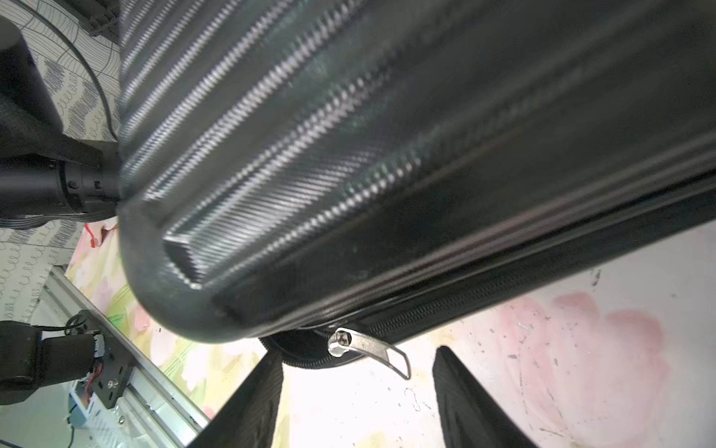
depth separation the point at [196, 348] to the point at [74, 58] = 19 cm.
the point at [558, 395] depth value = 19 cm.
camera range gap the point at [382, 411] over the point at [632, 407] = 6 cm.
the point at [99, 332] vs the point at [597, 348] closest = The point at [597, 348].
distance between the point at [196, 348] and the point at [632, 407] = 44 cm.
